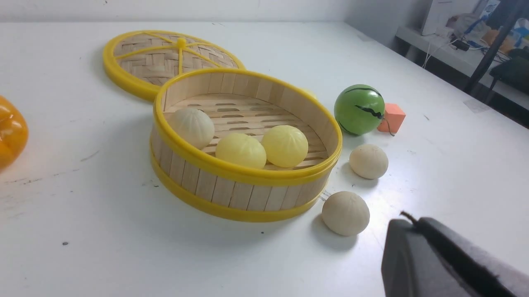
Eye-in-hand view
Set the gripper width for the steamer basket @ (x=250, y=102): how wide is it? 19.1 cm.
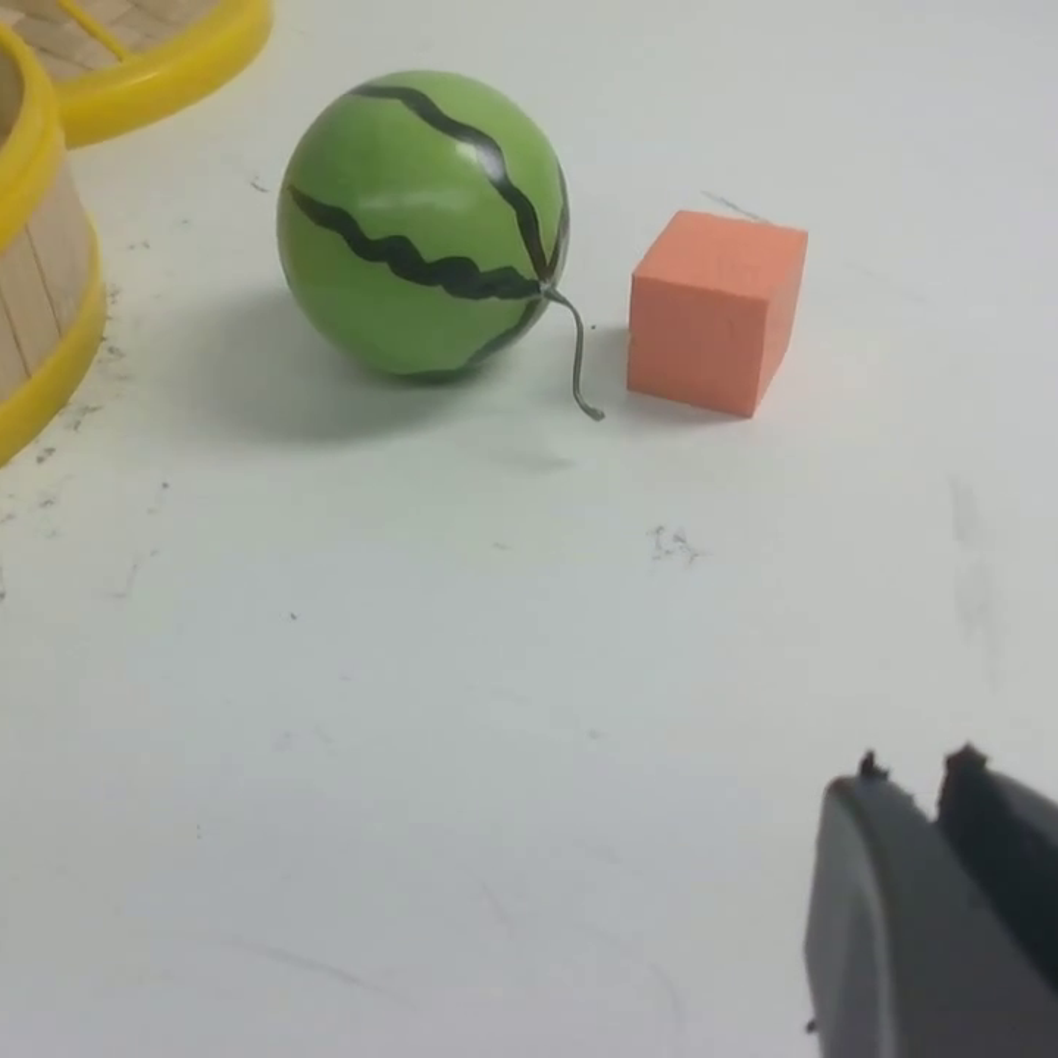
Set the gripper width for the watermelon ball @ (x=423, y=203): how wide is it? 7.3 cm.
